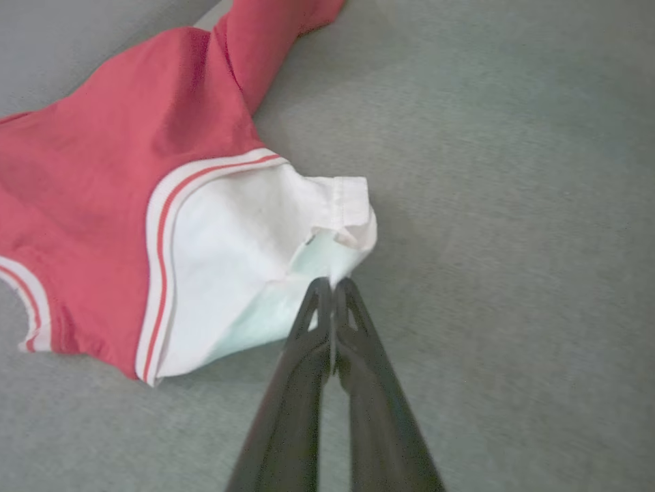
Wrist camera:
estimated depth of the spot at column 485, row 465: 136 mm.
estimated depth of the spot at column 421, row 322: 166 mm.
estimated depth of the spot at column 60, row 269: 201 mm.
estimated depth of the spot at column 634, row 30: 257 mm.
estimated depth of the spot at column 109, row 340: 175 mm.
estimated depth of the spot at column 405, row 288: 174 mm.
